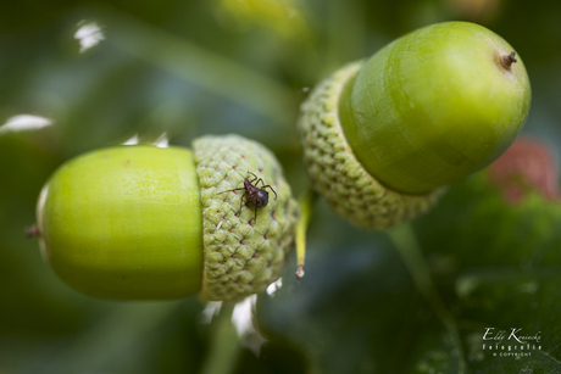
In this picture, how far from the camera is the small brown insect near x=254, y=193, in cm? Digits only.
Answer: 5.9
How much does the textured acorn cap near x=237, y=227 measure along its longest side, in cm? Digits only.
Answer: 1.6
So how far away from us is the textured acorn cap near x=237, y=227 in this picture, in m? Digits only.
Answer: 0.060
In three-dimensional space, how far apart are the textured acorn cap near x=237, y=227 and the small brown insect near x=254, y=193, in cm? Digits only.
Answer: 0.4
